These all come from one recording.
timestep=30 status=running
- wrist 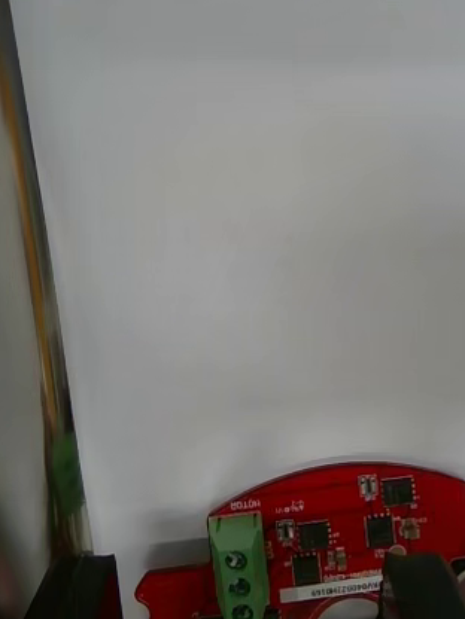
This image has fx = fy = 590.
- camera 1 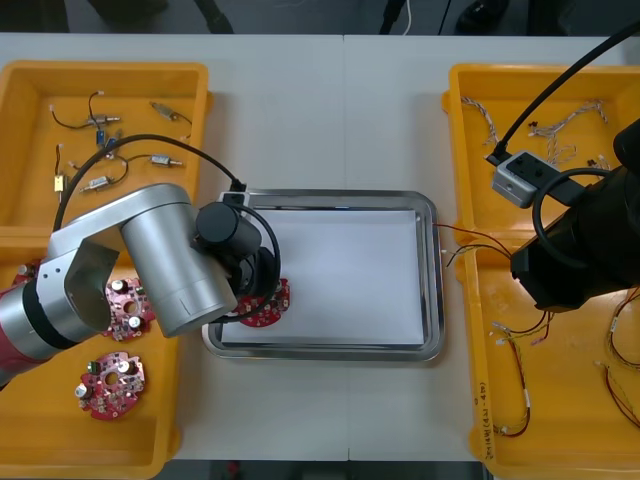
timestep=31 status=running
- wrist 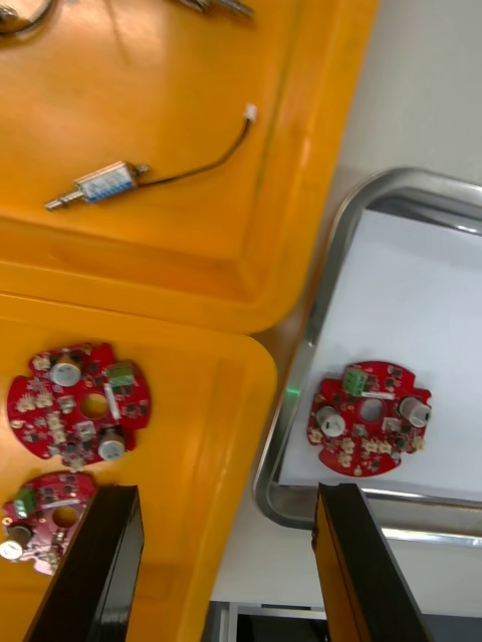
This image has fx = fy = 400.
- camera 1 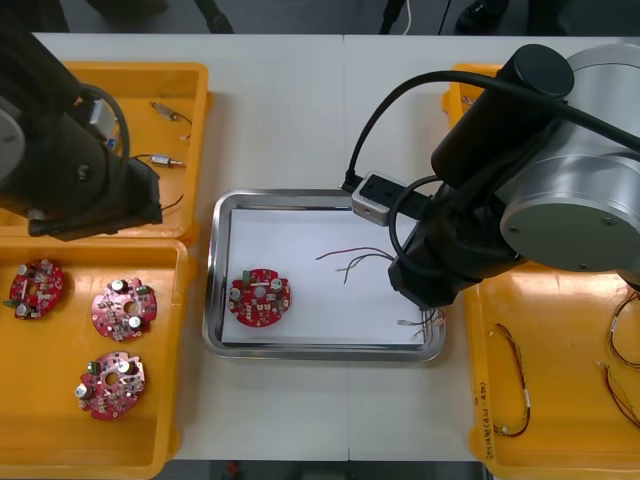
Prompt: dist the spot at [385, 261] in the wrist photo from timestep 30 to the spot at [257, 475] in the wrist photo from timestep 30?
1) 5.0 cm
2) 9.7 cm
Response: 1

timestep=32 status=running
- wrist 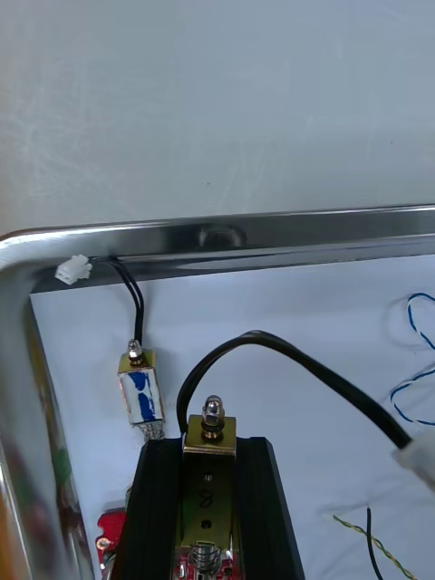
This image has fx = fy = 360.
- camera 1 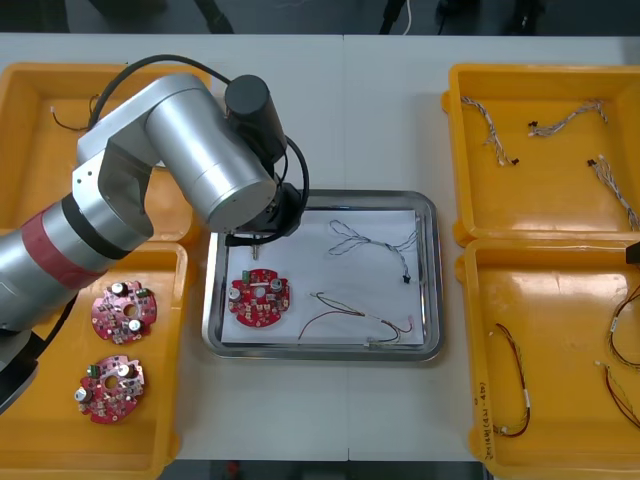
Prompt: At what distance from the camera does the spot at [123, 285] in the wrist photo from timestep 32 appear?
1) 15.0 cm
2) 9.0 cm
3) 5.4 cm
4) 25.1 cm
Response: 1

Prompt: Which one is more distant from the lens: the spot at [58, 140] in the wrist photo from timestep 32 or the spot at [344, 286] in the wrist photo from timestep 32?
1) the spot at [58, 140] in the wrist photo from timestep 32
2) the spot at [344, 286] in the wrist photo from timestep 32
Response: 2

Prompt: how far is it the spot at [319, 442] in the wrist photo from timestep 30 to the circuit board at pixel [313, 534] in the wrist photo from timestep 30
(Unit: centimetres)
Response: 1.9 cm

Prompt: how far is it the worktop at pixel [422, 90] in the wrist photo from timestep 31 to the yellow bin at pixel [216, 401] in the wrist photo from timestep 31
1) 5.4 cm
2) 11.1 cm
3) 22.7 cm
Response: 3

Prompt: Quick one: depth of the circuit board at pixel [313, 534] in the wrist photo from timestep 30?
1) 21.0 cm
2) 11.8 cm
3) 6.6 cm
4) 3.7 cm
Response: 2

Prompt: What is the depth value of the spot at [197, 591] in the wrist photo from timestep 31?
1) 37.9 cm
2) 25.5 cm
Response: 2

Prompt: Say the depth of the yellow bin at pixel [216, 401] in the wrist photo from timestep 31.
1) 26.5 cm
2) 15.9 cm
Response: 1

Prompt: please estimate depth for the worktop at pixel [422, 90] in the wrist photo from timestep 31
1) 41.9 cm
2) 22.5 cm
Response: 2

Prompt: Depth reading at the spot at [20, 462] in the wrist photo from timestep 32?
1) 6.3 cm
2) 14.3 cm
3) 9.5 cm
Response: 2

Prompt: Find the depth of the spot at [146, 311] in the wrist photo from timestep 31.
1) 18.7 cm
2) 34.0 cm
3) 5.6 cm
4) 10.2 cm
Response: 1

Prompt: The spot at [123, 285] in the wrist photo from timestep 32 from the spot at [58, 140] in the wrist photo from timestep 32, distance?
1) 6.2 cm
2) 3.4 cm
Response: 1

